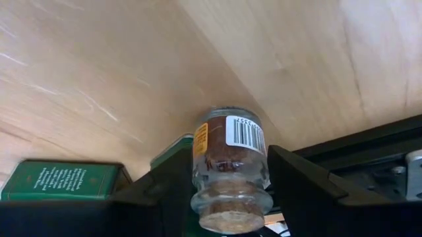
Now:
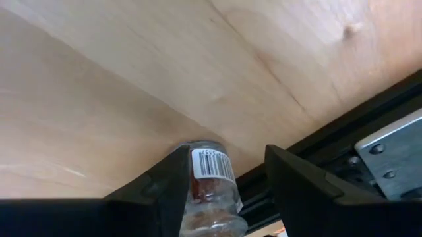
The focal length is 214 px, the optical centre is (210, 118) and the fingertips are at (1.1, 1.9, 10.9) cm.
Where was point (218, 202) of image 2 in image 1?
[245, 174]
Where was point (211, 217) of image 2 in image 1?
[237, 187]
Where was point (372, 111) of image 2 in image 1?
out of view
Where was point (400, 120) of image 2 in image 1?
out of view
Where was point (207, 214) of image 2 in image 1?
[232, 183]
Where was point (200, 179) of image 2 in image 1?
[231, 146]
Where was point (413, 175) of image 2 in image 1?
out of view
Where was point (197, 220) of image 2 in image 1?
[221, 187]
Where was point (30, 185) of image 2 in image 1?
[65, 117]
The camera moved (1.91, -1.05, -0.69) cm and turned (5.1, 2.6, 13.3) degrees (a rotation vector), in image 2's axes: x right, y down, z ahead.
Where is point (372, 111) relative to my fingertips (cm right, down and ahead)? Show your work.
Same point in image 1: out of view, so can't triangulate
Depth ~ 12.7 cm
Right of the camera ~ 9.8 cm
Down from the camera ~ -0.4 cm
Offset = (right, down, depth) - fingertips = (9.8, -0.4, 12.7) - (1.1, 1.9, 10.9) = (8.7, -2.3, 1.8) cm
If I closed now, would that point be between the fingertips? no
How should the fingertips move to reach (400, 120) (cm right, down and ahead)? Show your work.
Same point in image 1: out of view, so can't triangulate
Depth ~ 11.7 cm
Right of the camera = (x - centre x) * depth / focal length = (400 - 210) * 11.7 / 214 = 10.4 cm
Down from the camera = (y - centre y) * depth / focal length = (120 - 118) * 11.7 / 214 = 0.1 cm
Offset = (right, down, depth) - fingertips = (10.4, 0.1, 11.7) - (1.1, 1.9, 10.9) = (9.3, -1.8, 0.8) cm
If I closed now, would that point be between the fingertips? no
